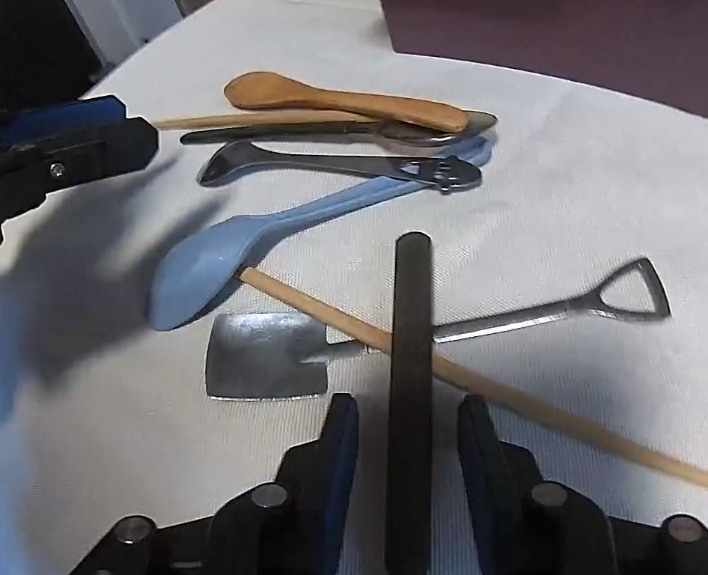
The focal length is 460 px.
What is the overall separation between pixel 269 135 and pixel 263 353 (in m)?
0.117

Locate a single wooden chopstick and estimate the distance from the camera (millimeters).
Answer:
[507, 390], 126 millimeters

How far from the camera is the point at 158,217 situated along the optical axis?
20.8cm

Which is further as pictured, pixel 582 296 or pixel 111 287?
pixel 111 287

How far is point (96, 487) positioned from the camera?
143 millimetres

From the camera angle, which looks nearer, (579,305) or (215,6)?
(579,305)

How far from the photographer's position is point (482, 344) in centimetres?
13.6

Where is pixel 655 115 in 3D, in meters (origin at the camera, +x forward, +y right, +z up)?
(0.167, 0.136, 0.080)

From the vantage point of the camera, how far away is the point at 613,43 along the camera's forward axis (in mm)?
160

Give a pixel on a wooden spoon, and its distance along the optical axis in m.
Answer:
(334,98), 0.208 m

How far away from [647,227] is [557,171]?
0.042m

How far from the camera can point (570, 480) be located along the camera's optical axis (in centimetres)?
10.7

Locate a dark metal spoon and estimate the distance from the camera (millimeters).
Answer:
(334, 162), 191 millimeters

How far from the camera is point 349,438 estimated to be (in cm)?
10.3

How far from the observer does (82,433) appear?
0.156 m

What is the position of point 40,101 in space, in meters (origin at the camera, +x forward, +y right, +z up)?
(1.401, -1.260, 0.717)

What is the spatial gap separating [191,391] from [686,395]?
0.162 metres

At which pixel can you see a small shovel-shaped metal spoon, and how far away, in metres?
(275,356), 0.151 metres

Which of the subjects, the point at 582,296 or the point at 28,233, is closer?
the point at 582,296

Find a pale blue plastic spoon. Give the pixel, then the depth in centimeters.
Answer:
(215,266), 16.7 centimeters

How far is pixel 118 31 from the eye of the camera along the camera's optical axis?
4.661 feet

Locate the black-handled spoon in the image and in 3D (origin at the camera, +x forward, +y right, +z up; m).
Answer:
(411, 379), at (0.129, 0.016, -0.026)

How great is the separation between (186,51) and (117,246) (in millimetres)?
189
